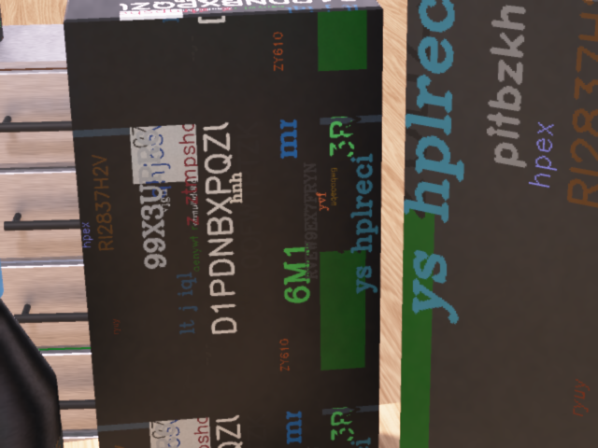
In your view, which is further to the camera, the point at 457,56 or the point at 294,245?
the point at 294,245

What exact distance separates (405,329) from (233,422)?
113 millimetres

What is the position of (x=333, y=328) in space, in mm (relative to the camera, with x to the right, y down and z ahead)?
(11, 35, 438)

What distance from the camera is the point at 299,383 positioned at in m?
0.445

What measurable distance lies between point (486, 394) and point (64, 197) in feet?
3.868

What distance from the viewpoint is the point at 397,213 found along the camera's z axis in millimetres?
2558

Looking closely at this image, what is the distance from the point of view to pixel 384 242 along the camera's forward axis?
7.964 ft

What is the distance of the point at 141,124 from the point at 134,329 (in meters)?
0.070

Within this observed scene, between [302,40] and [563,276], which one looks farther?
[302,40]

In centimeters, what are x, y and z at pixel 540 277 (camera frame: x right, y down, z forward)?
(6.0, 1.3, 32.6)

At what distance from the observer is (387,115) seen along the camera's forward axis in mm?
3135

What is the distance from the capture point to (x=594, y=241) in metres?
0.315

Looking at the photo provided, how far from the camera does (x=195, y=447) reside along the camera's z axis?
44.9cm

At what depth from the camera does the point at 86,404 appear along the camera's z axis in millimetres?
1544

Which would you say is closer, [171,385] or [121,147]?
[121,147]

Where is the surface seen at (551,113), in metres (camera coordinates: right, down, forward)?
(0.059, -0.026, 0.310)

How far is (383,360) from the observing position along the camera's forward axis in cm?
200.5

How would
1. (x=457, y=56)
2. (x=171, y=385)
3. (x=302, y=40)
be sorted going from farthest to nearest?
(x=171, y=385)
(x=302, y=40)
(x=457, y=56)

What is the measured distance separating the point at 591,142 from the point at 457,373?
0.254 ft

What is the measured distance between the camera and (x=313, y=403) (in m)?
0.448

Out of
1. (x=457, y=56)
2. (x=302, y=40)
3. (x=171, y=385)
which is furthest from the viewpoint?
(x=171, y=385)

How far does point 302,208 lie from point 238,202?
0.021 metres
